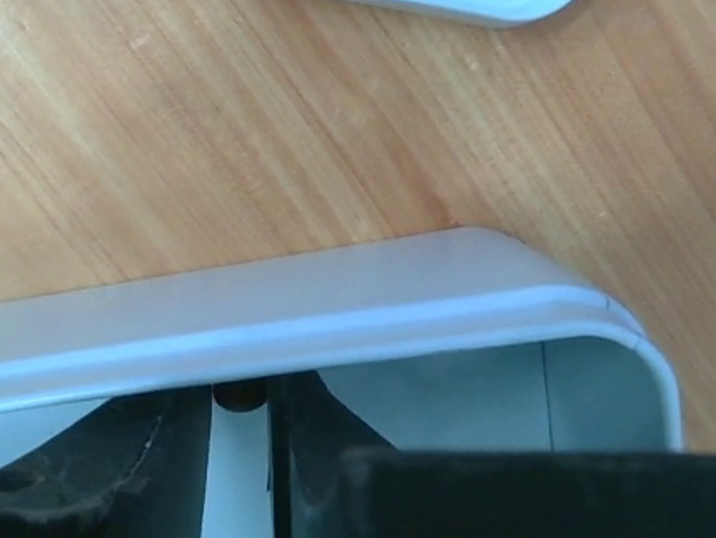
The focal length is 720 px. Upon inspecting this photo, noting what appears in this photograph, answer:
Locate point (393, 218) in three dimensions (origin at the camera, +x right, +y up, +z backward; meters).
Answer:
(0.007, 0.010, -0.149)

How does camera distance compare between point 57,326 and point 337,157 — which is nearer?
point 57,326

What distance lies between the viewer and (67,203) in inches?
5.59

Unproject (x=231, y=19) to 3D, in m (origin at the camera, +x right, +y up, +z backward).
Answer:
(-0.025, 0.049, -0.137)

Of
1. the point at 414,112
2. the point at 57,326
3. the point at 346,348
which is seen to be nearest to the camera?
the point at 346,348

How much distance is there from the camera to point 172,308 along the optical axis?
12.0cm

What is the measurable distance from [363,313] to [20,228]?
0.083m

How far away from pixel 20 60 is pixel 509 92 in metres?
0.097

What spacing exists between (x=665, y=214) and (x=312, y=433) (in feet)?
0.318

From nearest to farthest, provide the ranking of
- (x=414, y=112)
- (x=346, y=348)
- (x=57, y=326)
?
(x=346, y=348), (x=57, y=326), (x=414, y=112)

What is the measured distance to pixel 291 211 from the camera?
0.146 meters

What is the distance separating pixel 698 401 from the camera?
16.3cm

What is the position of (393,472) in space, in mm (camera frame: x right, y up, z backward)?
(2, -10, -35)

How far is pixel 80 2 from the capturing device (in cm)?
13.4

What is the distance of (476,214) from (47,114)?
0.293 feet

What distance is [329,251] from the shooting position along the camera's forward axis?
0.147 m

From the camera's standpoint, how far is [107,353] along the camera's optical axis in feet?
0.332

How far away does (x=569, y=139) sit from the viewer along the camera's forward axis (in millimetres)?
148

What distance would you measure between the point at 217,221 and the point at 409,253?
40 millimetres

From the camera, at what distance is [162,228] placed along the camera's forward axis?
0.145 meters

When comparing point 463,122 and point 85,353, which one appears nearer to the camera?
point 85,353

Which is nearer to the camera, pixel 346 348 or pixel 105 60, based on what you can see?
pixel 346 348

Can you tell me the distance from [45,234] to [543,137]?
0.339ft
